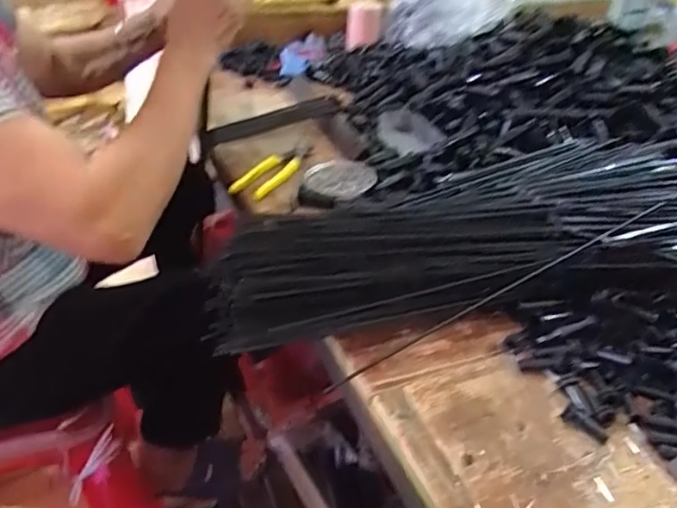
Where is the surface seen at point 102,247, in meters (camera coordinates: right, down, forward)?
(-0.230, -0.006, 0.561)

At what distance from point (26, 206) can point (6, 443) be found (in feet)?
1.33

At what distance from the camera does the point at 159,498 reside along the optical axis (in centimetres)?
99.4

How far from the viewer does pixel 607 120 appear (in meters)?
0.79

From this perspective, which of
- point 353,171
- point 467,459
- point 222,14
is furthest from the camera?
point 353,171

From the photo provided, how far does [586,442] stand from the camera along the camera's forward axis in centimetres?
44.6

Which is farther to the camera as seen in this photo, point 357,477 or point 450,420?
point 357,477

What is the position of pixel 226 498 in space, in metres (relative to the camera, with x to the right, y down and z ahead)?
(-0.223, 0.491, 1.152)

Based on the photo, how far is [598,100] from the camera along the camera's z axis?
810 mm

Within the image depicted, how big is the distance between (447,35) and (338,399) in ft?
2.36

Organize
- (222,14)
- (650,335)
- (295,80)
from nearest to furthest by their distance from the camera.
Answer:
(650,335)
(222,14)
(295,80)

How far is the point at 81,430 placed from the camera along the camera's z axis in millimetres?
793

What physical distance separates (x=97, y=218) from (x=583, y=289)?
1.520 feet

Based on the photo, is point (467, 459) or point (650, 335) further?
point (650, 335)

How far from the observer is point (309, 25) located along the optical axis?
1204mm

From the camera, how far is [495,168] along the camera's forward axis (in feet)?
2.32

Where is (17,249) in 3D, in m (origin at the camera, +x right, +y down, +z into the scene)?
(-0.376, -0.006, 0.674)

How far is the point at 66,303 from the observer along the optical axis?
2.522 ft

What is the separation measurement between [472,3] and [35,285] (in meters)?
0.89

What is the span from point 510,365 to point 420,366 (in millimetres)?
80

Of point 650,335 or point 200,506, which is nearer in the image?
point 650,335

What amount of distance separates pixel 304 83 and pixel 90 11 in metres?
1.59

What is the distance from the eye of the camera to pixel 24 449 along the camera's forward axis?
77.1 centimetres
